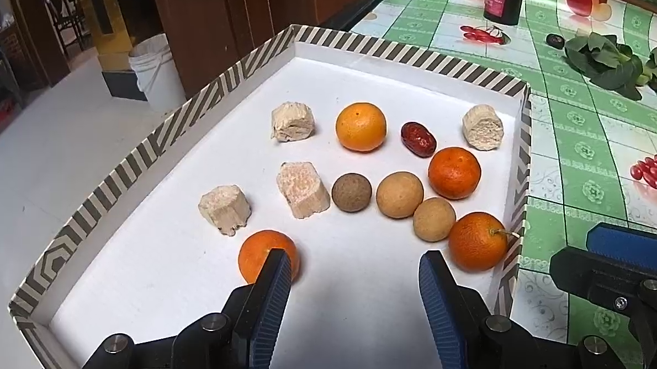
Q1. How wide do my fingers need to spread to hold the brighter orange @ column 362, row 120?
a. 3.3 centimetres
b. 6.2 centimetres
A1. a

Q2. Tell me how far into the scene the brighter orange @ column 362, row 120 sits, measured from the camera.
a. 21.8 centimetres
b. 31.9 centimetres
c. 46.7 centimetres
A2. a

Q3. please estimate depth for the small brown round fruit @ column 433, row 217
a. 6.3 centimetres
b. 10.6 centimetres
c. 29.7 centimetres
d. 17.7 centimetres
A3. d

